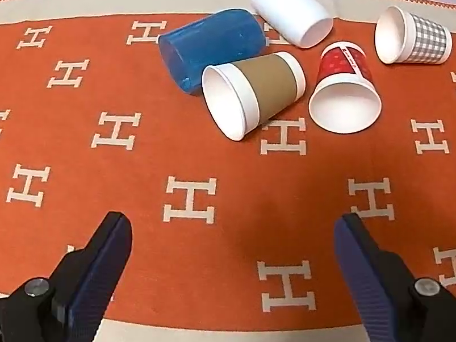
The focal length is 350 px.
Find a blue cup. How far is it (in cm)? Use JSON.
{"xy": [212, 45], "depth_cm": 35.7}
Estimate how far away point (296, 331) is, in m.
0.255
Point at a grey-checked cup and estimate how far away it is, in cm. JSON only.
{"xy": [414, 36], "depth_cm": 36.8}
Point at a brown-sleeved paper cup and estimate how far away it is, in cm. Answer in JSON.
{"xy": [252, 94], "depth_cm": 31.5}
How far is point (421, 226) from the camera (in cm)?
30.5
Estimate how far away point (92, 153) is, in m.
0.343
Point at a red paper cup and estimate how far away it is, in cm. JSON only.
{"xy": [346, 88], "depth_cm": 32.5}
